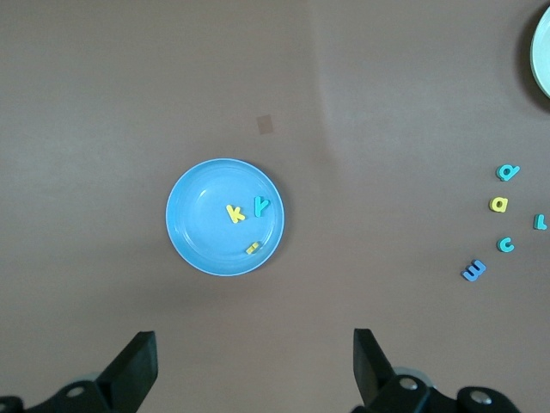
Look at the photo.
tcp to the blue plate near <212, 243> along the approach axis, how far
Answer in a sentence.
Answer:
The forward offset of the blue plate near <212, 243> from the gripper's fingertips along the tool axis is 411 millimeters.
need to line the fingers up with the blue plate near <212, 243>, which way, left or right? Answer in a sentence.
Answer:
Relative to the end effector, the blue plate near <212, 243> falls on the left.
